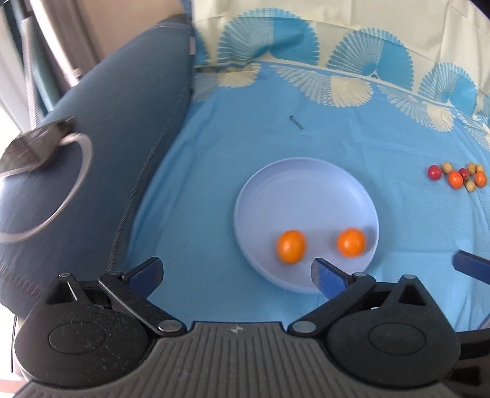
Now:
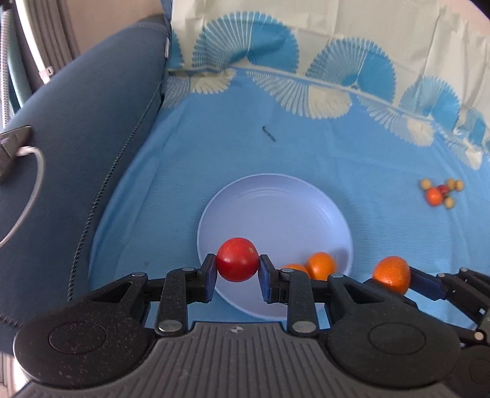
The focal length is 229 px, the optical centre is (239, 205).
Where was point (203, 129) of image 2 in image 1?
[233, 121]
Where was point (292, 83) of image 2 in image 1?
[315, 74]
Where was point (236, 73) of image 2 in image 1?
[261, 67]
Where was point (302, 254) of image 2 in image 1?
[334, 230]
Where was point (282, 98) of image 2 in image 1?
[307, 89]
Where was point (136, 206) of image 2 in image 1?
[174, 192]
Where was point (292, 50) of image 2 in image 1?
[312, 43]
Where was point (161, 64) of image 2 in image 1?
[188, 61]
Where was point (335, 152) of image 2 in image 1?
[360, 138]
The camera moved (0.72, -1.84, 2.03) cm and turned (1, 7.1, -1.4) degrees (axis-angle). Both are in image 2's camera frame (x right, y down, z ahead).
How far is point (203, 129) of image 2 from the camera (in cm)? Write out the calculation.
In image 1: (233, 121)
Lens distortion: small
Corrected for the turn = (233, 121) rotated by (-1, -7.1, 1.4) degrees = (207, 124)
Parallax in y = 124 − 129 = -5 px, too small to triangulate
Estimated depth ≈ 39.0 cm
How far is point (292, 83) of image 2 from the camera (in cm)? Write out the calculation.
In image 1: (315, 74)
Lens distortion: too large to triangulate
Estimated depth ≈ 46.9 cm
